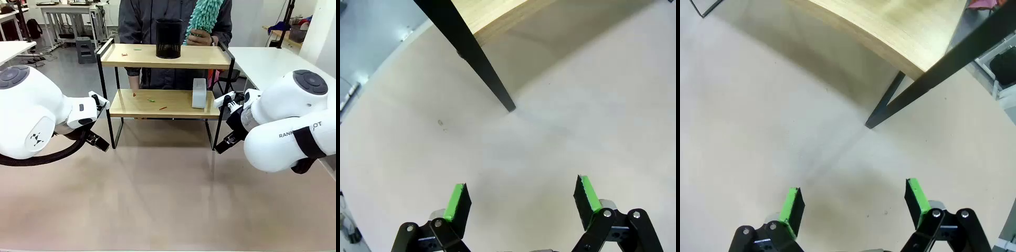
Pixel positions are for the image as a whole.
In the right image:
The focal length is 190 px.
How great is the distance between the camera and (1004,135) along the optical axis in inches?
9.82

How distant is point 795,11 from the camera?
0.959ft

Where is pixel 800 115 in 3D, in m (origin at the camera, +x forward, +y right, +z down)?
(0.265, -0.063, -0.023)

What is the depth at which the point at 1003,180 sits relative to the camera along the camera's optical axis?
0.241 m

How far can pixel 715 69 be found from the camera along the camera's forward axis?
0.280 meters

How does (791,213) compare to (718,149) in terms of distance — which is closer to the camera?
(791,213)

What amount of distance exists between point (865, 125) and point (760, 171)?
0.539ft

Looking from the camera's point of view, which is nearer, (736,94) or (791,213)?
(791,213)

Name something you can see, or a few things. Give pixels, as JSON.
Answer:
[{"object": "shelf leg", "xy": [915, 89]}]

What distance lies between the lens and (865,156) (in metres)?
0.256

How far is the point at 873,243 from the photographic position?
0.782 ft

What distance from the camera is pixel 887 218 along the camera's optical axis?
0.798 feet

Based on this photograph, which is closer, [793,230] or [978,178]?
[793,230]

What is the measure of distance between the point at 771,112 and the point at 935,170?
0.252m

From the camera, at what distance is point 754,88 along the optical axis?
0.892 ft

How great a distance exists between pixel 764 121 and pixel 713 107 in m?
0.108

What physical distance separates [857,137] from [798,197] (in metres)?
0.152

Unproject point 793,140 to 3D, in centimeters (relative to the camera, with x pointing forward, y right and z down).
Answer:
(26.0, -7.2, 1.3)
